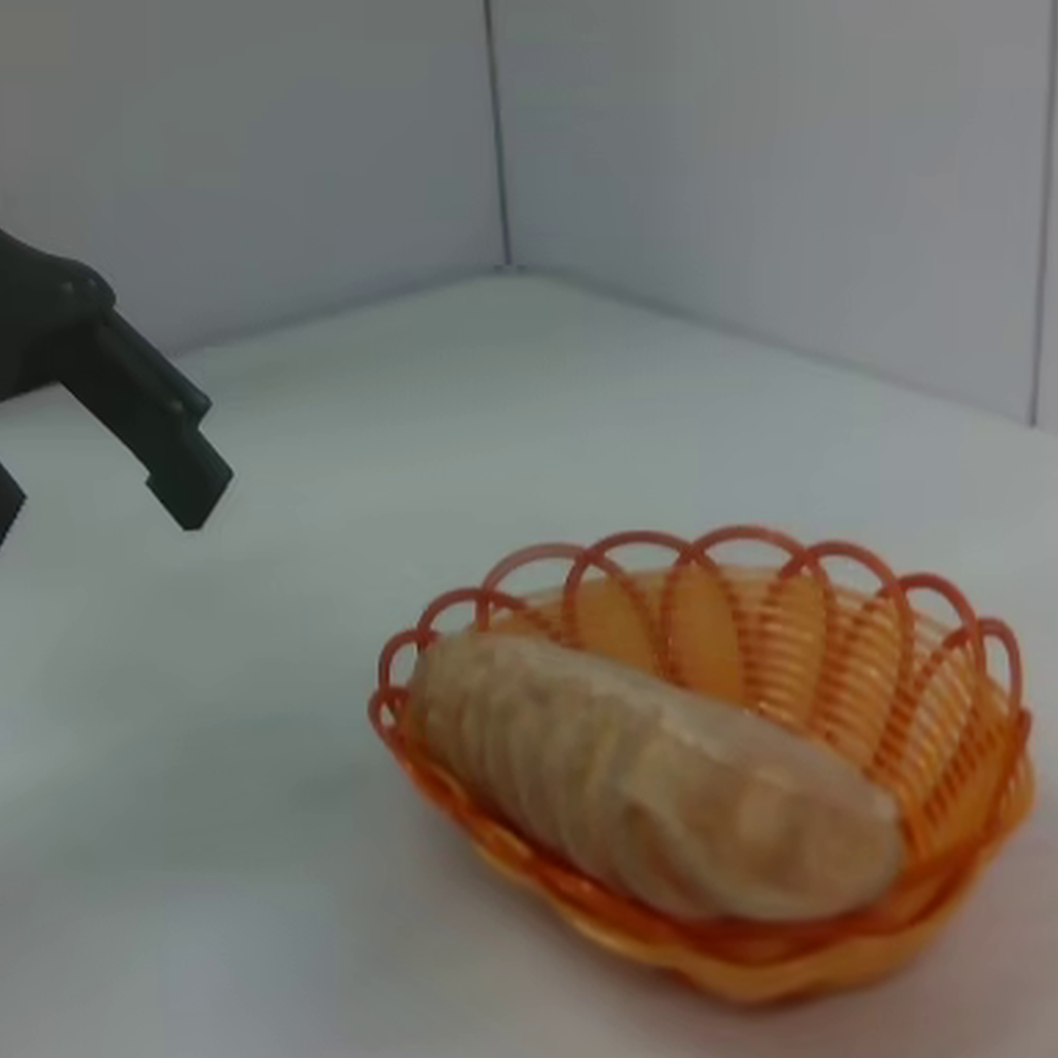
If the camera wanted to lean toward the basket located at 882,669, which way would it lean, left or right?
right
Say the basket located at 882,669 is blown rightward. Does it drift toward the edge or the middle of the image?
the edge
